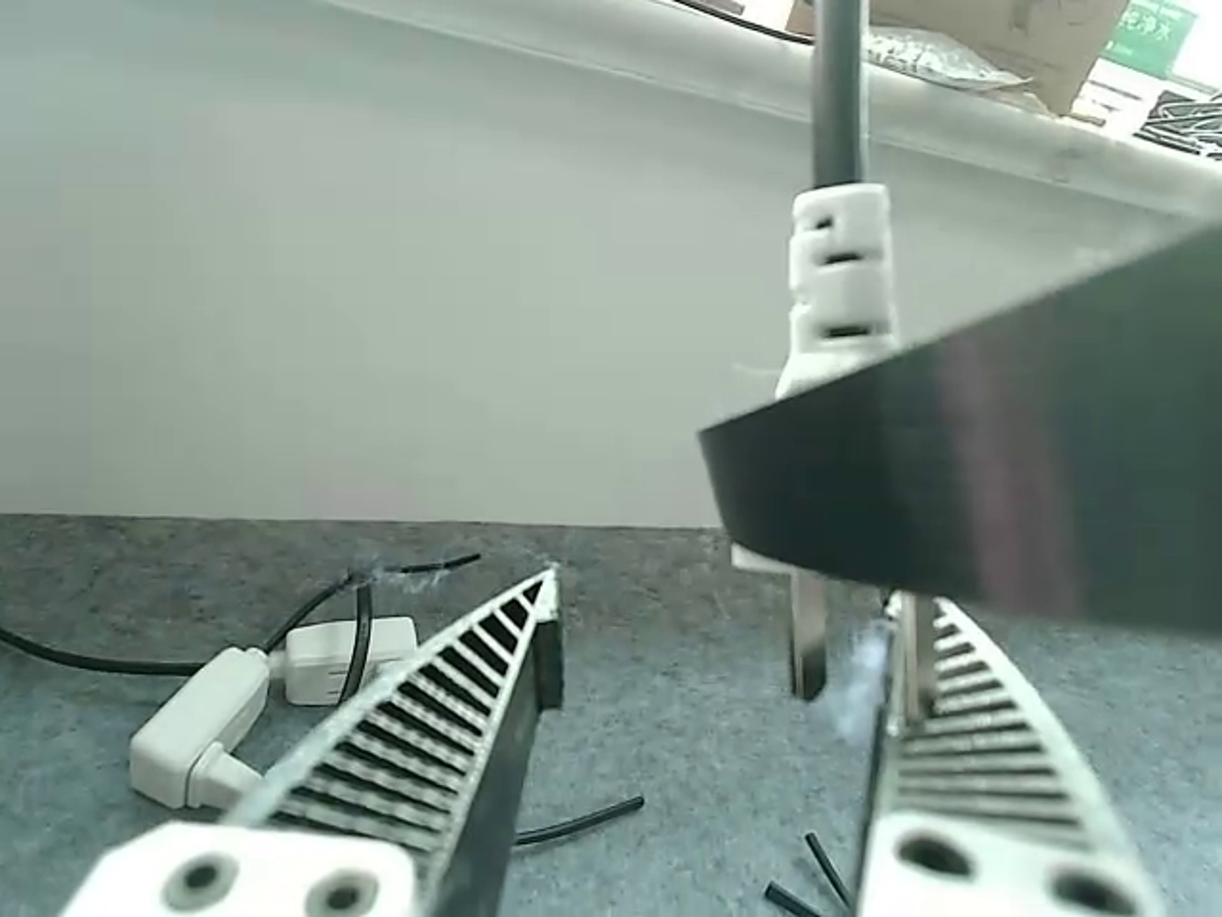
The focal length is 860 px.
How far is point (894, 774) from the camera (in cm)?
8.6
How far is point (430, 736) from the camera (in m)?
0.093
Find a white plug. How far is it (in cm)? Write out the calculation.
Location: (180, 763)
Opposite edges: (190, 805), (204, 664)
Apparent span = √((204 − 190)² + (805 − 664)²) = 142 px
Actual span ≈ 5.0 cm
Depth = focal length × actual span / apparent span = 860 × 5.0 / 142 = 30.3 cm
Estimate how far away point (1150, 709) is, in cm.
49.1
